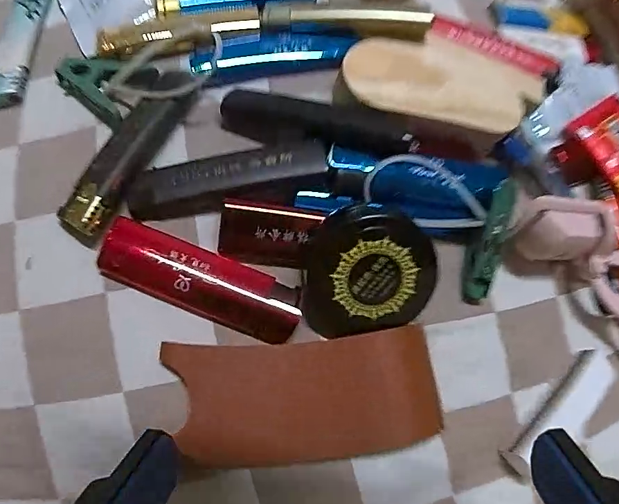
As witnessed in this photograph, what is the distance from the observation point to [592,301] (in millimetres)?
186

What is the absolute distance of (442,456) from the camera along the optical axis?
15.7cm

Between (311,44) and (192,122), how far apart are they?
0.216ft

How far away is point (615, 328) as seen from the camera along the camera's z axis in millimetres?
183

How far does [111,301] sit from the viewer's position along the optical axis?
0.151m

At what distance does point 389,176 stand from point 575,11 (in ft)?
0.746

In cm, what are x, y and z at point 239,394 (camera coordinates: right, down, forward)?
(-2.6, 5.1, 14.7)

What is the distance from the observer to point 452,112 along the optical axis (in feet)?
0.558

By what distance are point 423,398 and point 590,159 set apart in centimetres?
15.8

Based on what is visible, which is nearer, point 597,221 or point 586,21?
point 597,221

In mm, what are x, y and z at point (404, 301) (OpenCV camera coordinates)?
(35, 18, 153)

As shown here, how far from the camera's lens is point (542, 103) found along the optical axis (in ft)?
0.662

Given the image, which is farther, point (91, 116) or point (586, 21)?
point (586, 21)

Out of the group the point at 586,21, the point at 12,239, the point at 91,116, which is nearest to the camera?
the point at 12,239

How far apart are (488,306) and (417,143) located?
0.258 feet

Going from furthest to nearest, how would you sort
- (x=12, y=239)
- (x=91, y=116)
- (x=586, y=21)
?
(x=586, y=21)
(x=91, y=116)
(x=12, y=239)

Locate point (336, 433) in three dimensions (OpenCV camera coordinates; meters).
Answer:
(0.009, 0.067, 0.147)

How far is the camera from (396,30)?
0.619 feet

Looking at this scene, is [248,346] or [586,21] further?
[586,21]

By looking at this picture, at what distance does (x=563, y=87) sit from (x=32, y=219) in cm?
27.7

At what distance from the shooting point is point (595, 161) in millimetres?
189

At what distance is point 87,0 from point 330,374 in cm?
22.6

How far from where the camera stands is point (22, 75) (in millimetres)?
161
